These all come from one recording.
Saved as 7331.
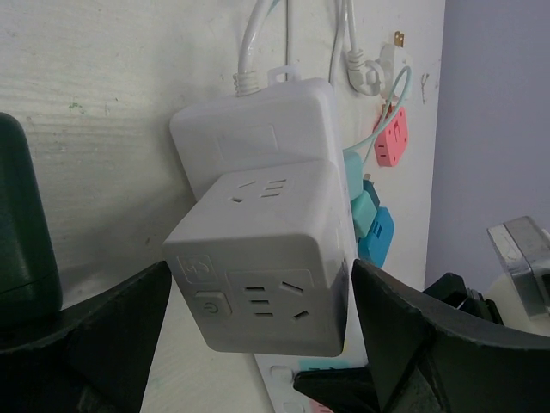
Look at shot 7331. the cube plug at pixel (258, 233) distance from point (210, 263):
22 mm.
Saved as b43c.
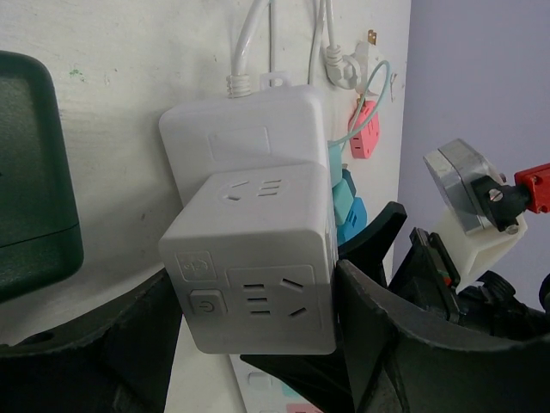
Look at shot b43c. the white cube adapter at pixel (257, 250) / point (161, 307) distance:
37 mm.
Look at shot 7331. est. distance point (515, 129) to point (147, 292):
652 mm.
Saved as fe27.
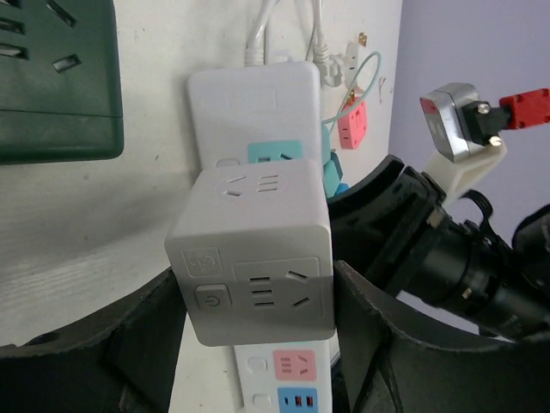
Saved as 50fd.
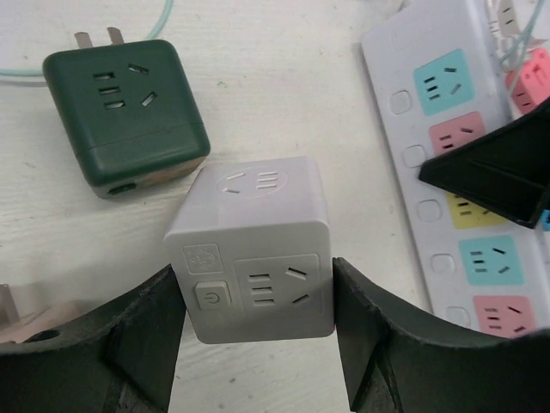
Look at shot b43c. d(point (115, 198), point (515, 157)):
659 mm.
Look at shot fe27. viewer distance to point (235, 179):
146 mm.
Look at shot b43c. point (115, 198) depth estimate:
154 mm.
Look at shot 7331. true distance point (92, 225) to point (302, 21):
205 mm.
